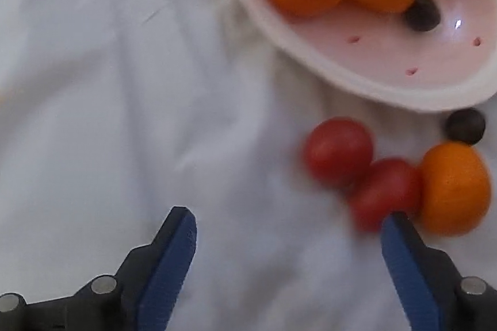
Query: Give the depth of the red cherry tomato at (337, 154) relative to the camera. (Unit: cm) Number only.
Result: 15
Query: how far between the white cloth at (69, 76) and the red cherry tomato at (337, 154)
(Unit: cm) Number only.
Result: 12
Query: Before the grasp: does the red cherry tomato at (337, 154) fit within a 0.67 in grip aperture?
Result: no
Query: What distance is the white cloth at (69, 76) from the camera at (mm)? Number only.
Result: 138
